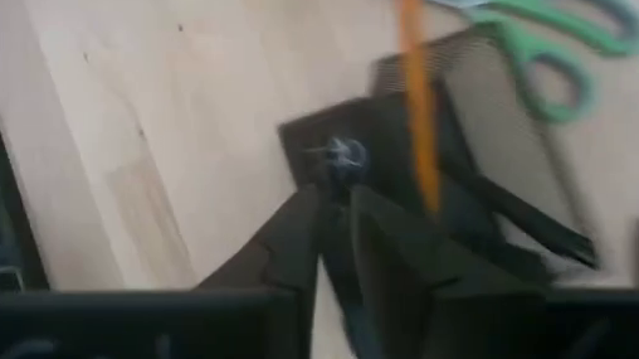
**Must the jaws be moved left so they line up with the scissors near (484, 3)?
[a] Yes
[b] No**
b

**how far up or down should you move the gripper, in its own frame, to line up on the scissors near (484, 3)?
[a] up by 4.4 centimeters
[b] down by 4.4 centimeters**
a

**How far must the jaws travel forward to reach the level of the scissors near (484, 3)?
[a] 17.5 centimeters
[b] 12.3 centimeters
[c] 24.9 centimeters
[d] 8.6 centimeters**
a

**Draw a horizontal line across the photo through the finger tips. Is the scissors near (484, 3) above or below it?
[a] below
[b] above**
b

